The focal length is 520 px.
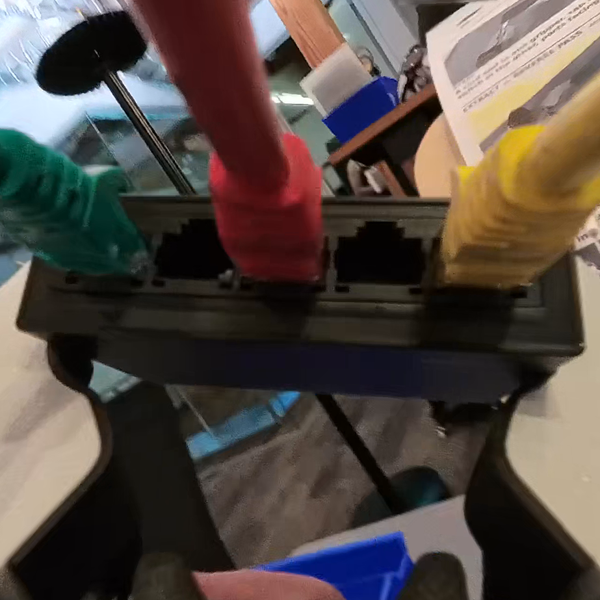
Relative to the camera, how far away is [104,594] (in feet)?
3.228

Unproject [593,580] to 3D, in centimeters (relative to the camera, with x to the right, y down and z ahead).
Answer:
(3.3, 3.1, 5.9)

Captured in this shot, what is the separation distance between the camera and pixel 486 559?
0.252 ft

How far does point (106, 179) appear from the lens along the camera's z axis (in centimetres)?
6.9

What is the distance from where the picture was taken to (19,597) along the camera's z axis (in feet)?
0.198

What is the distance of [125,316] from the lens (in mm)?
80

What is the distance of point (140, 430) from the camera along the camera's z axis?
3.471 ft

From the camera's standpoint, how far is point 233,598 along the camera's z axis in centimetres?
10.1

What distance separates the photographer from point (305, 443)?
312.0 centimetres

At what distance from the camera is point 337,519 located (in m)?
2.142
